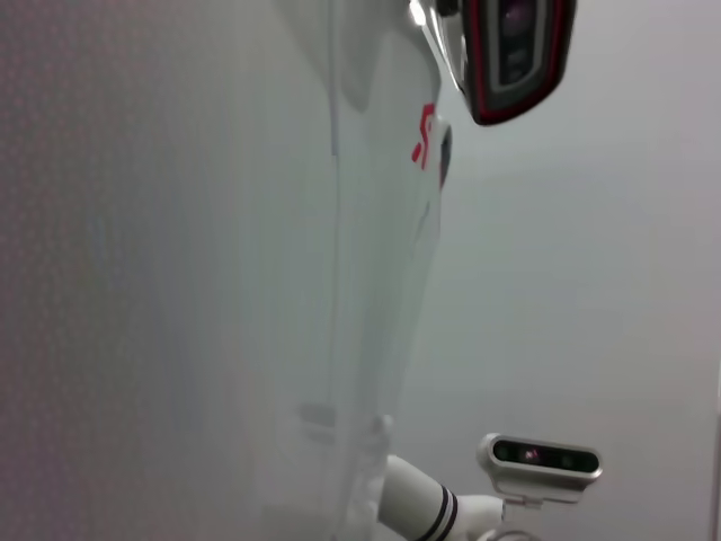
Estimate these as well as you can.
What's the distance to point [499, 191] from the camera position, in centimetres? I'd say 79.3 cm.
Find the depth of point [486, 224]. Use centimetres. Depth: 79.3 cm.
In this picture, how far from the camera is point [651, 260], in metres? 0.753 m or so.
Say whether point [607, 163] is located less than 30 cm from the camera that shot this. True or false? False
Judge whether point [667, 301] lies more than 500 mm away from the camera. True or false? True
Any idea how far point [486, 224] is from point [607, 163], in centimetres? Approximately 14.9 cm.
